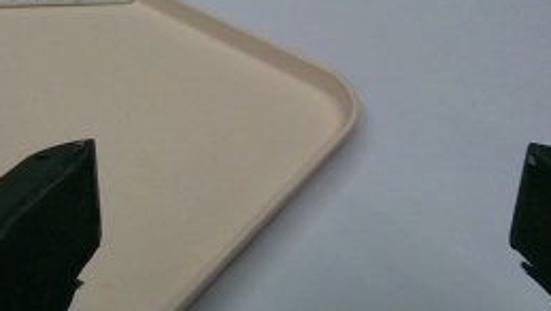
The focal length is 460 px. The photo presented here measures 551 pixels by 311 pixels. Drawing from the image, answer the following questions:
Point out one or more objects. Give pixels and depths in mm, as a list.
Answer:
- beige tray [235,135]: 226 mm

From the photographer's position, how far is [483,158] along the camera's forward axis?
226 mm

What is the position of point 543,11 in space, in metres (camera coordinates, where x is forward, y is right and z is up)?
(0.319, 0.185, 0.100)

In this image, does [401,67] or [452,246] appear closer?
[452,246]

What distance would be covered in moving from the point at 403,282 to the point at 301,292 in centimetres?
4.0

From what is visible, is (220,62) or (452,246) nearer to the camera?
(452,246)

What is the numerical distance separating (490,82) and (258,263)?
6.85 inches

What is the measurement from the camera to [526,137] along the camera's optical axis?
23.7cm

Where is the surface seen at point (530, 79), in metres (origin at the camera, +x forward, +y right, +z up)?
(0.268, 0.146, 0.044)

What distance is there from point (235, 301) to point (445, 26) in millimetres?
227

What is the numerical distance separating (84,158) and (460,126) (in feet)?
0.676

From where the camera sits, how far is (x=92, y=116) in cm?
23.1

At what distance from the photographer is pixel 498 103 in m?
0.254

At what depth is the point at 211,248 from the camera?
0.608 feet

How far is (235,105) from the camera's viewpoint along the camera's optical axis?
0.788 ft

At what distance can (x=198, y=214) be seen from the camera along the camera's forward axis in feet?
0.641

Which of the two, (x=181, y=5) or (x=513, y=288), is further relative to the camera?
(x=181, y=5)

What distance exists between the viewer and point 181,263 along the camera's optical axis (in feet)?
0.593
